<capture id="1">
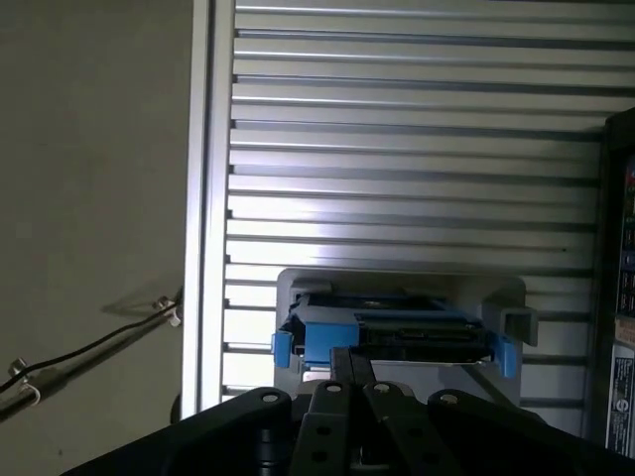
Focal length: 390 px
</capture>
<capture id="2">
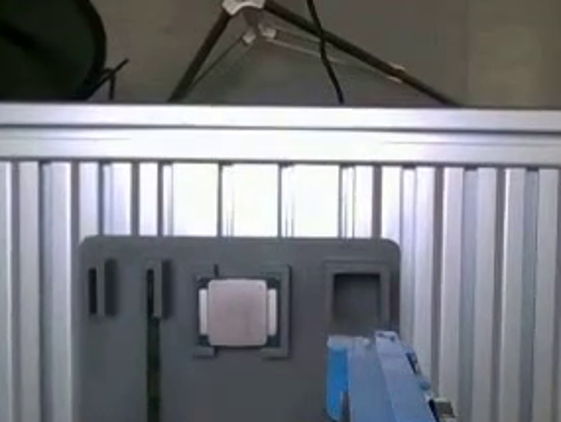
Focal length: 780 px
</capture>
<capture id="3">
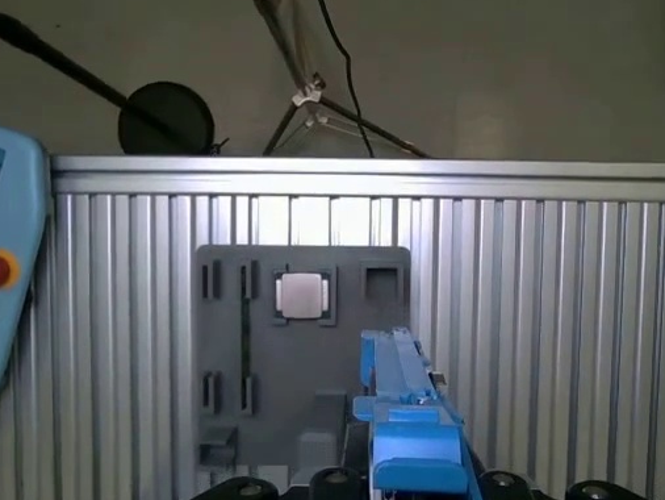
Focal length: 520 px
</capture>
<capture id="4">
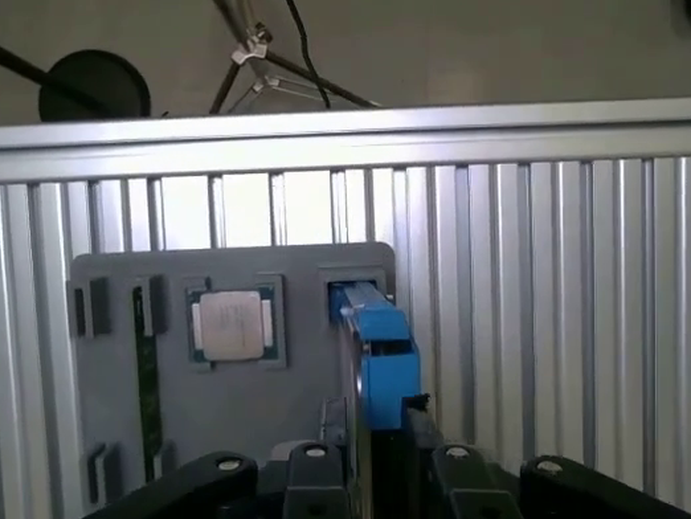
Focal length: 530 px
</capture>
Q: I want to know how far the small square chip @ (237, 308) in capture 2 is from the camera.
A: It's about 19.2 inches away.
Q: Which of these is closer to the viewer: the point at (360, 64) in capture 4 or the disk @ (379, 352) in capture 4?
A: I'd say the disk @ (379, 352) in capture 4.
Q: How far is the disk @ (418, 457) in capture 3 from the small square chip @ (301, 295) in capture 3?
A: approx 14.9 inches
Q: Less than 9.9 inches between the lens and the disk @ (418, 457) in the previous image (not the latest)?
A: yes
